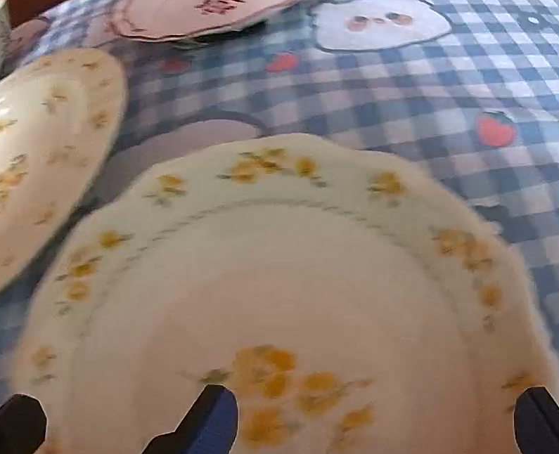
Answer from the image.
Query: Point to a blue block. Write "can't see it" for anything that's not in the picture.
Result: can't see it
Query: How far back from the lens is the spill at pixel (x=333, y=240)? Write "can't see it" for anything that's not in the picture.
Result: can't see it
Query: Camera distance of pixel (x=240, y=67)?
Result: 278 mm
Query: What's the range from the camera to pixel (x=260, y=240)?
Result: 188 mm
